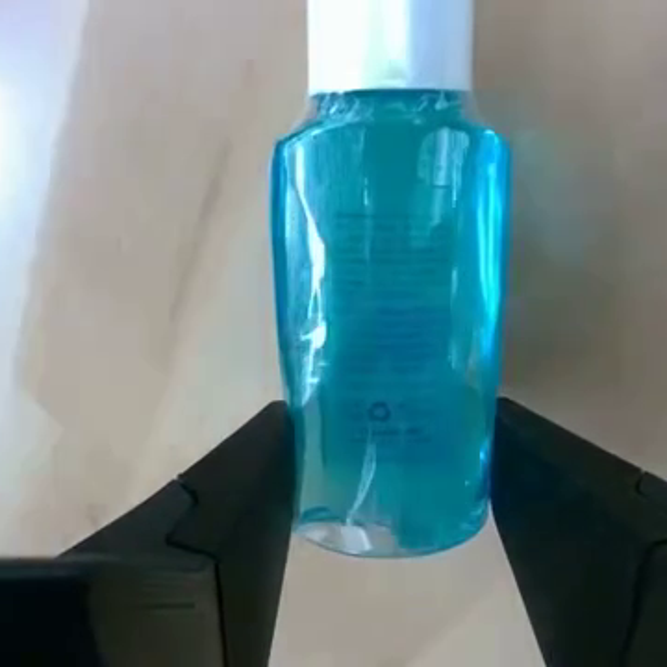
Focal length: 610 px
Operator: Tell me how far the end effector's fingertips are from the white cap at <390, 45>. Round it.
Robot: ~6 centimetres.
